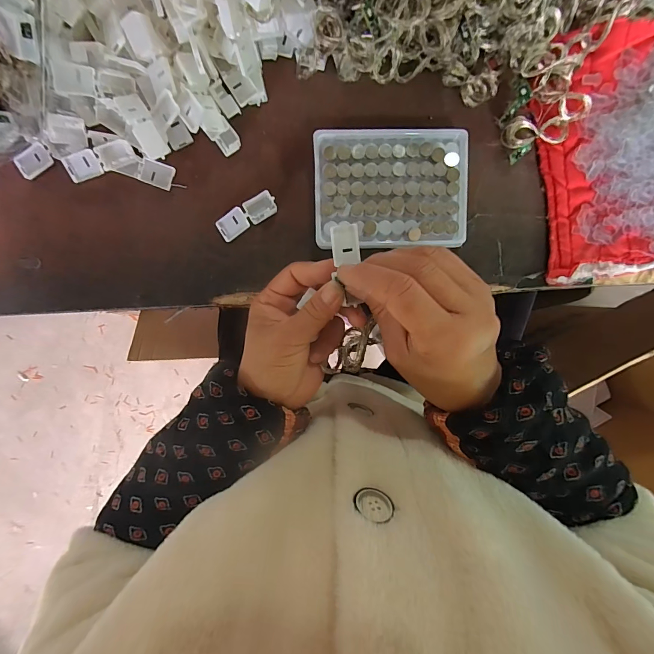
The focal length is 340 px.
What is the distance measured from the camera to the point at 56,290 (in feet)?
1.00

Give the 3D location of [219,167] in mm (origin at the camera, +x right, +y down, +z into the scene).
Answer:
(-94, -141, 297)

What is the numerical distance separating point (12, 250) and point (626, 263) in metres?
0.55

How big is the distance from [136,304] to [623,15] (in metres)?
0.49

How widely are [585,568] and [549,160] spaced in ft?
1.02

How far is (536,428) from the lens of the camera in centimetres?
22.2

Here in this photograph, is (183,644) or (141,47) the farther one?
(141,47)

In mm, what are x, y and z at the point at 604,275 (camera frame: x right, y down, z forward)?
(259, -48, 315)

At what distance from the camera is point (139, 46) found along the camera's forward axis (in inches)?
9.87

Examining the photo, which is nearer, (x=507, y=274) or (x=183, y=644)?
(x=183, y=644)

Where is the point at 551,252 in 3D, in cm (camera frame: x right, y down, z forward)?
(20.6, -6.8, 31.0)

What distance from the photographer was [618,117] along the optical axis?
0.29 metres

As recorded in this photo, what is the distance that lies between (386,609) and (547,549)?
114 millimetres

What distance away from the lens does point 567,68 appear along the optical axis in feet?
0.91

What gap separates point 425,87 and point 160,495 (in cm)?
40.8

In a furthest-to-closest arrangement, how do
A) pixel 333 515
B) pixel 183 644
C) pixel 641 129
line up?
pixel 641 129
pixel 333 515
pixel 183 644

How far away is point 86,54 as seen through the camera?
0.840 feet

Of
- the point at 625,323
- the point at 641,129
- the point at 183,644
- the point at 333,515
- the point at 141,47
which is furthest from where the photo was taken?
the point at 625,323

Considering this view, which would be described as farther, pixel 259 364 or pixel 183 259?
pixel 183 259

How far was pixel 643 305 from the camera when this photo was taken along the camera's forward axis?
2.059ft

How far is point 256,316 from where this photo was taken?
10.24 inches

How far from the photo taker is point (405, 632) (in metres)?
0.15

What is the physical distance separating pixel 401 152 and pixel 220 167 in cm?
15.7
